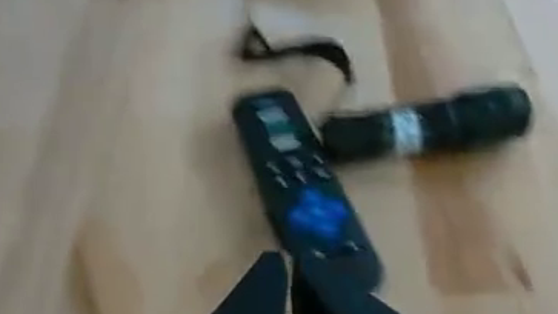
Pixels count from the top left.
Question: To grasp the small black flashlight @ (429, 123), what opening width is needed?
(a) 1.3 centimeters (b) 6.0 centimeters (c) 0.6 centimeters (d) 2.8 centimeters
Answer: d

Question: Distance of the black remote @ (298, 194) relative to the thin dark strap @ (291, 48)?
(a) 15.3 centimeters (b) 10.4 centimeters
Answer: a

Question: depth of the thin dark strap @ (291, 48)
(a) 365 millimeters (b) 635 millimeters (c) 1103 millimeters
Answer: a

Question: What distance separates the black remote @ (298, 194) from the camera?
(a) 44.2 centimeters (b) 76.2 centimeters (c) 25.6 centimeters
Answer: c

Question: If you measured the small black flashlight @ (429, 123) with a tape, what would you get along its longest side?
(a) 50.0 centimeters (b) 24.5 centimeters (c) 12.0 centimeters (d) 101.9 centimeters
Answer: c

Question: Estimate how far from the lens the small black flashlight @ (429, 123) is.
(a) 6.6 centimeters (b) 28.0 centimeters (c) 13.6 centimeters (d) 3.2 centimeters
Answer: b

